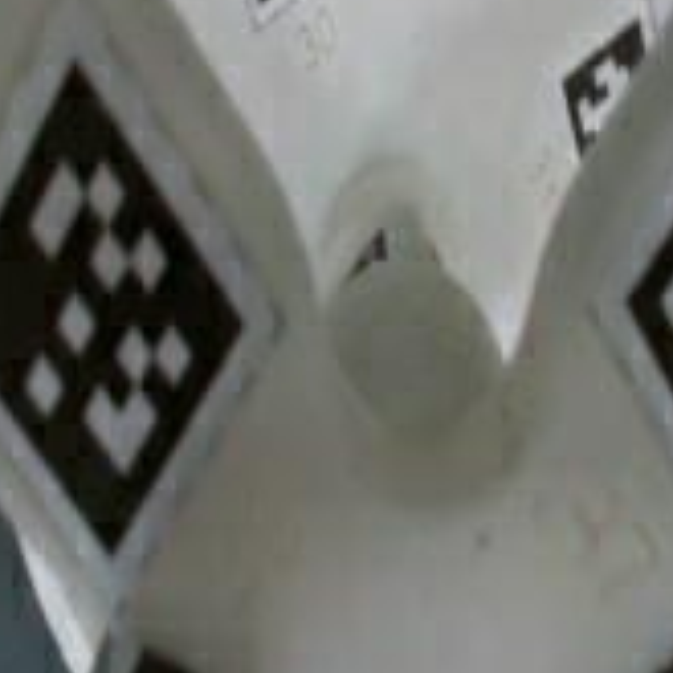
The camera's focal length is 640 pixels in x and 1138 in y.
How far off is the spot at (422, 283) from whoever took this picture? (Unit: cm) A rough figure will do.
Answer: ~11 cm
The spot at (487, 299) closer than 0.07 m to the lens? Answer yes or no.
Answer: No
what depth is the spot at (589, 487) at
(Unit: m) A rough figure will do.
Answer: ~0.06 m
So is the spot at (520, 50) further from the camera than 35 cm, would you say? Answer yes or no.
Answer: No
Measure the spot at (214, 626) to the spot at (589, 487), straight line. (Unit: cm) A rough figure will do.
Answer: ~4 cm
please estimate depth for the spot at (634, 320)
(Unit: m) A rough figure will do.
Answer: ~0.06 m
